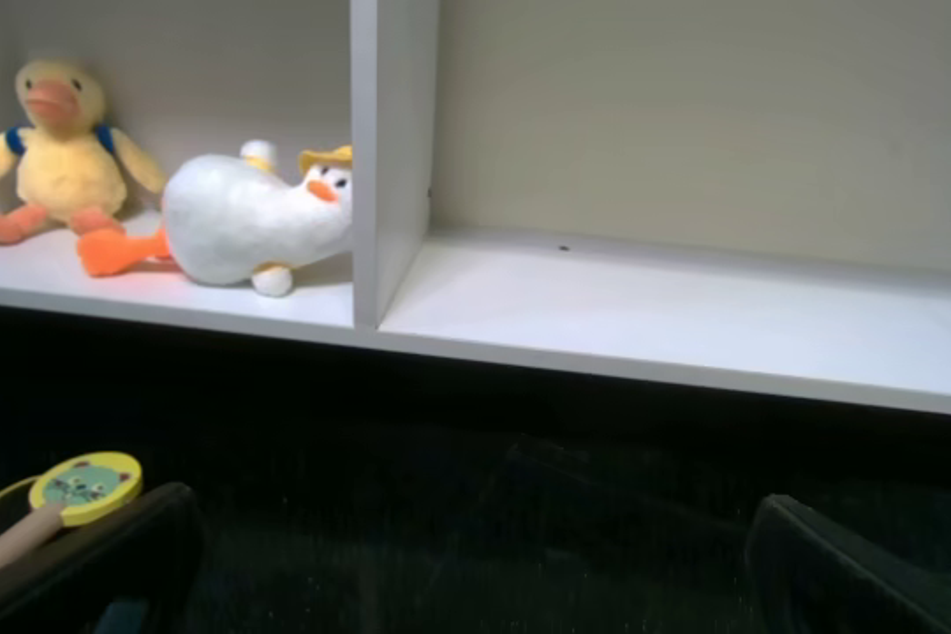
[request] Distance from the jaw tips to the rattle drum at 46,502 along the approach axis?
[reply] 128 millimeters
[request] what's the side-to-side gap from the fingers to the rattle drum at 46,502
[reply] left by 213 millimeters
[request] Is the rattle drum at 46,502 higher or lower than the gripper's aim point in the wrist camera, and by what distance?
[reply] down by 137 millimeters
